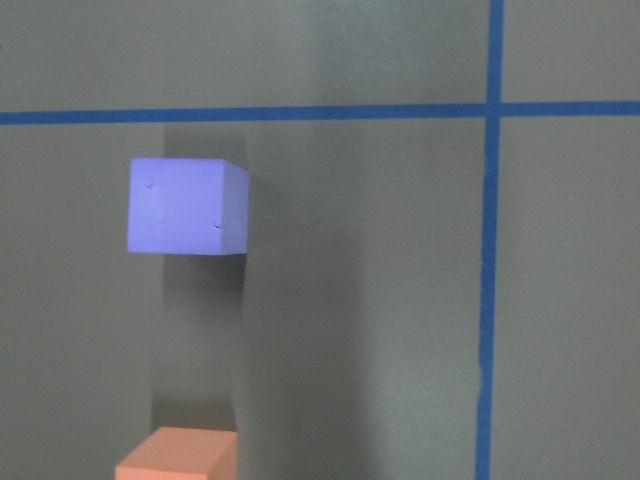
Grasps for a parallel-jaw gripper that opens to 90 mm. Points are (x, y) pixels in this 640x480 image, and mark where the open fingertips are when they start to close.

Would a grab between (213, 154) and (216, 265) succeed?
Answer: Yes

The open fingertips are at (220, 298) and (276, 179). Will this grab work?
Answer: No

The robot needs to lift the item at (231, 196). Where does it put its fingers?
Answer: [[161, 267], [212, 146]]

